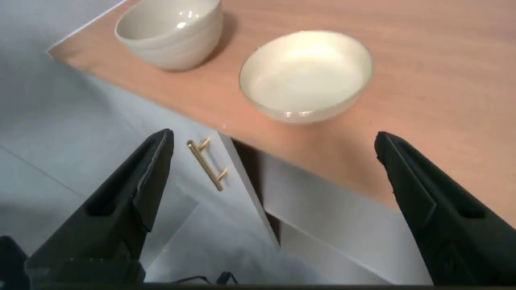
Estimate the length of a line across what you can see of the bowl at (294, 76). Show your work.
Actual span ~ 14.6 cm
Endpoints: (239, 76), (371, 76)
Span in the image = 371 - 239 = 132 px
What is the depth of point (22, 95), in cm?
51.3
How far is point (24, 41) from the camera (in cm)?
48.7
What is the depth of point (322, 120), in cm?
28.8
